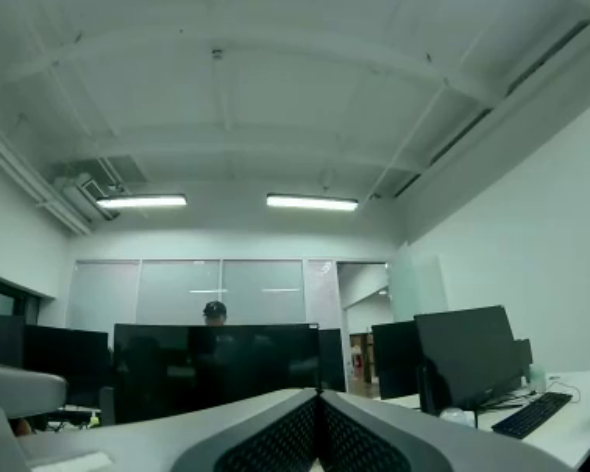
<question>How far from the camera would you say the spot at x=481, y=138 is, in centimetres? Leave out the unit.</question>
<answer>225.0</answer>
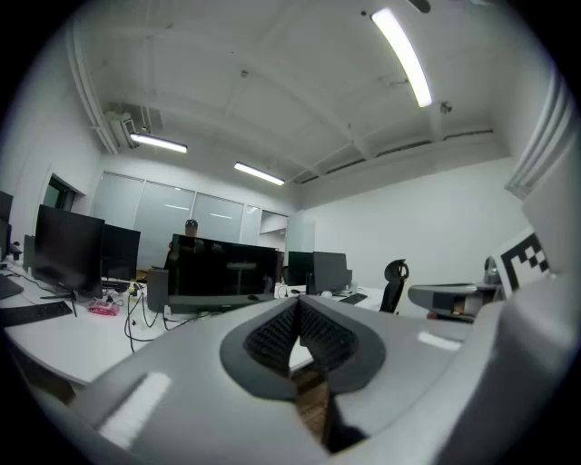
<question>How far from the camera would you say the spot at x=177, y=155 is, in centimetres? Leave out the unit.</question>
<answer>229.4</answer>
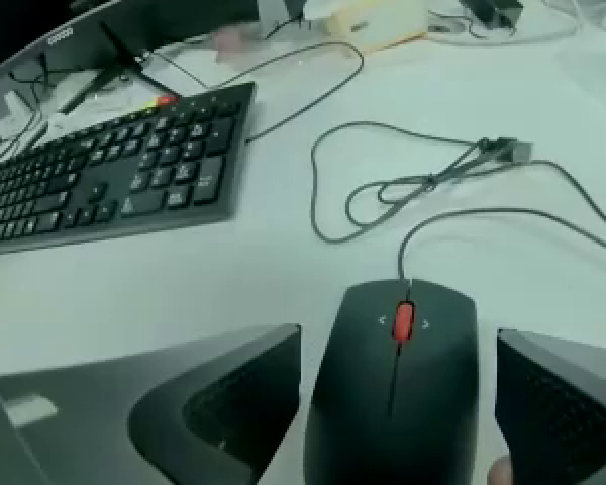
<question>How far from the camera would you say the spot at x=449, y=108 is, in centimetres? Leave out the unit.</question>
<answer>18.8</answer>
